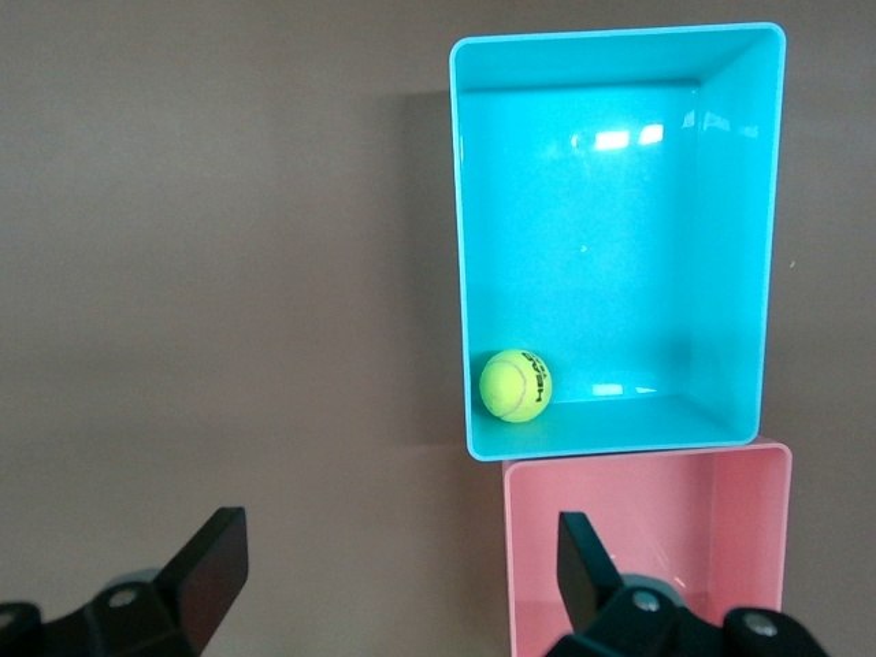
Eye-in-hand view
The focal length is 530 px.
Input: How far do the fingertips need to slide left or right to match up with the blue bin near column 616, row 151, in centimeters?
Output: Estimate: 17.5 cm right.
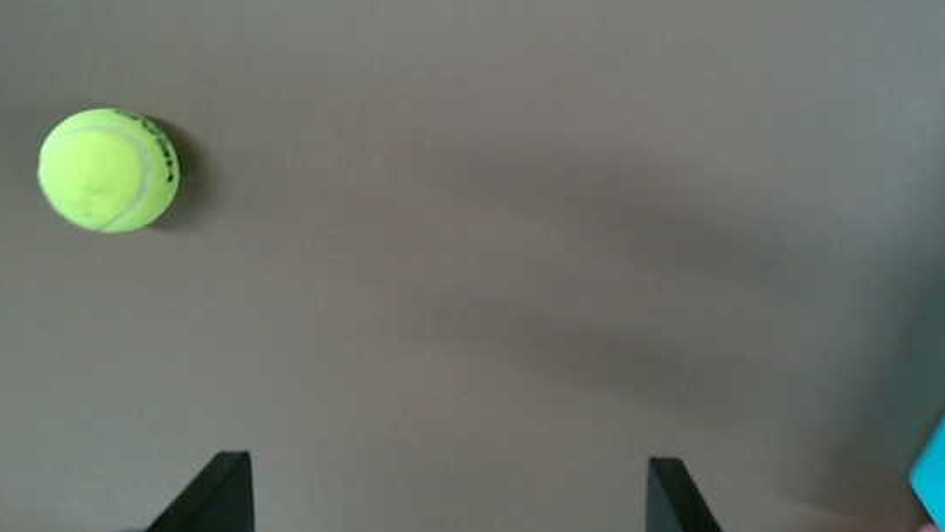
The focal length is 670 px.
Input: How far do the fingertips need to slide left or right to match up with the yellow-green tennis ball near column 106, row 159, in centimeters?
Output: Estimate: 19.8 cm left.
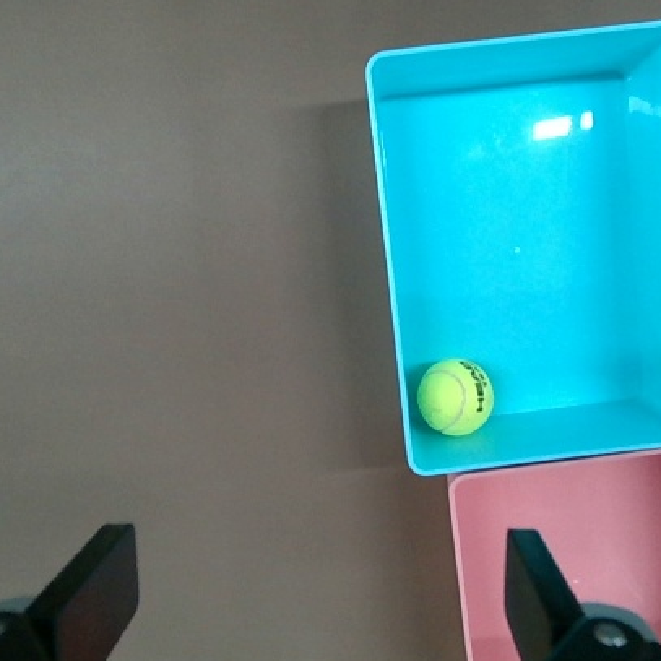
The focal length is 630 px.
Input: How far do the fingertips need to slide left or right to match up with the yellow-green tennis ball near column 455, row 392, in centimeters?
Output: Estimate: 8.7 cm right.
